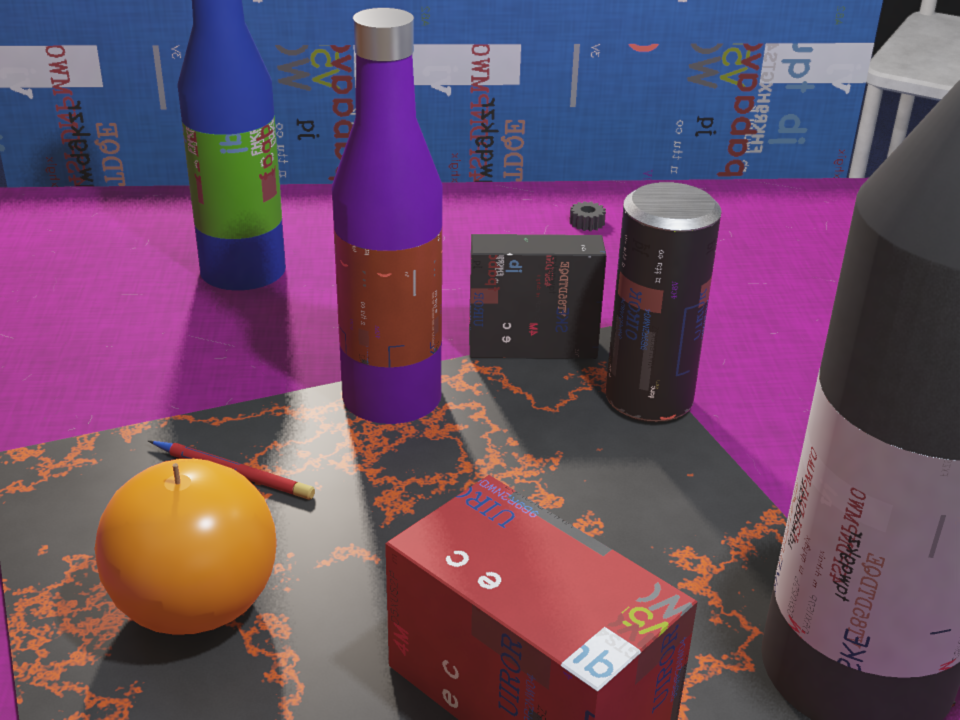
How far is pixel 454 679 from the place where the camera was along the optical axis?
0.527 metres

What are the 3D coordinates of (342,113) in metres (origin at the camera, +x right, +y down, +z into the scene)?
(-0.121, -0.216, 1.076)

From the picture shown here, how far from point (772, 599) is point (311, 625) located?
0.706 ft

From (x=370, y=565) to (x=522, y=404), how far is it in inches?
6.39

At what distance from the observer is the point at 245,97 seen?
77.3cm

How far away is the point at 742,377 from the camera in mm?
770

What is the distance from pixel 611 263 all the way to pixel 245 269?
0.260 metres

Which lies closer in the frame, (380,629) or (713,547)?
(380,629)

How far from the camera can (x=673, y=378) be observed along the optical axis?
0.703m

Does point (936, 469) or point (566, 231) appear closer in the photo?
point (936, 469)

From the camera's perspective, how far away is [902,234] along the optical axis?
1.382ft

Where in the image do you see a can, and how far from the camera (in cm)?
[661,300], 67.3 cm

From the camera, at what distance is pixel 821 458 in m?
0.489

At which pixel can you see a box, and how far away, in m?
(531,616), 0.487 m

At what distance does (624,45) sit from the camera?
3.478 ft

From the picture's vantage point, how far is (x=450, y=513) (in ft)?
1.762

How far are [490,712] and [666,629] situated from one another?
0.287 ft

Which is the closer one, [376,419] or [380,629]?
[380,629]

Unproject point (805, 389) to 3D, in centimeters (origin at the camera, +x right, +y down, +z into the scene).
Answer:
(20.2, 1.8, 76.1)
